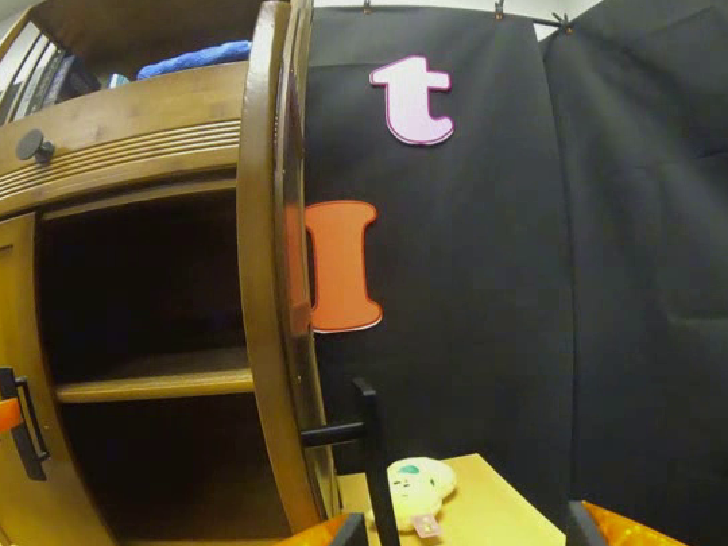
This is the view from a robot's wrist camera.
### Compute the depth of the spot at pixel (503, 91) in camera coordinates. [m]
Roughly 0.888 meters.

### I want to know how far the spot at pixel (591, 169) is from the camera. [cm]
The depth is 84.9 centimeters.

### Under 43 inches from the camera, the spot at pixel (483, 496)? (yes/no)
Yes

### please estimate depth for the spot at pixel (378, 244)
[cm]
81.8 centimeters, roughly.

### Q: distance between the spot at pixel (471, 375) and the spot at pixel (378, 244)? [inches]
roughly 13.4 inches

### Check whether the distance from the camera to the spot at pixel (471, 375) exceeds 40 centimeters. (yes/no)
Yes

